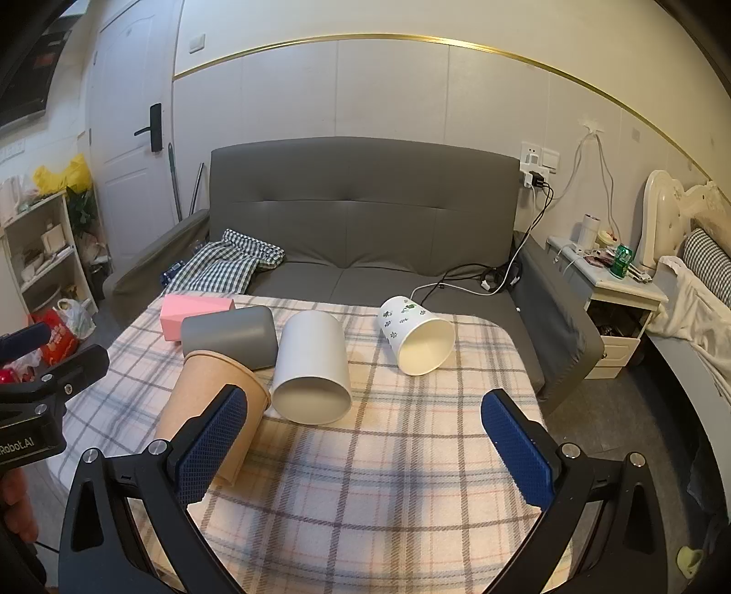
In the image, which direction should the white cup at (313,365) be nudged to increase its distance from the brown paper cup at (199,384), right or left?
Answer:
right
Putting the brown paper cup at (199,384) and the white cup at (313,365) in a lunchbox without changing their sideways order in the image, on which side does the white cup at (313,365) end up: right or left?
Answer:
right
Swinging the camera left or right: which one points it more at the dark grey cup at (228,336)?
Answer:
left
